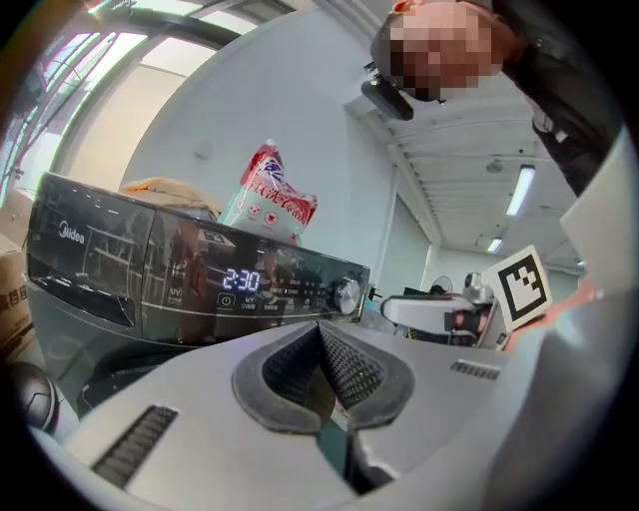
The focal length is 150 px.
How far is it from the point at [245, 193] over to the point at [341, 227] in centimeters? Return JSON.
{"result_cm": 118.9}
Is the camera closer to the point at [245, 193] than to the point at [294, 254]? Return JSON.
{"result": false}
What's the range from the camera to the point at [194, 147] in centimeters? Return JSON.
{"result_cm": 57.8}
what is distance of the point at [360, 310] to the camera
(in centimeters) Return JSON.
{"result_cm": 32.5}
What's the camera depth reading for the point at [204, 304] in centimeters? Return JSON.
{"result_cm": 12.7}
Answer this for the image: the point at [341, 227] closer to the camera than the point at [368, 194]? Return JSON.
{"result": true}
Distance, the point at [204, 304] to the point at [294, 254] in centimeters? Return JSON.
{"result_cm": 12.1}
